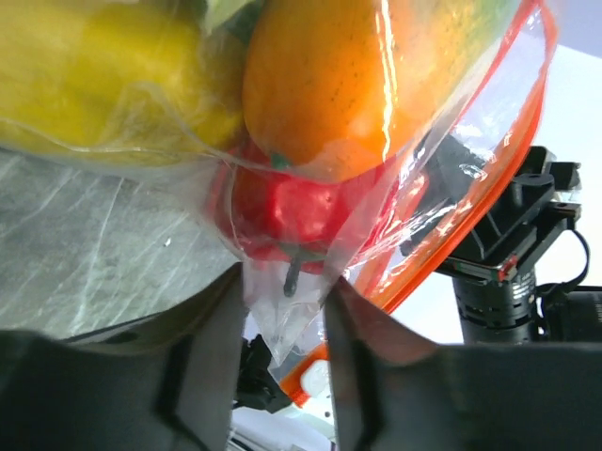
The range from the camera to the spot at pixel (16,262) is 0.175 meters.
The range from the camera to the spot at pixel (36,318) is 0.202 meters.
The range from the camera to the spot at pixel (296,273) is 0.129 meters.
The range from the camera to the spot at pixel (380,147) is 0.100 meters.
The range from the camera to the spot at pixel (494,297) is 0.253 meters.
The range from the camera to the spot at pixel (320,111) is 0.093 meters.
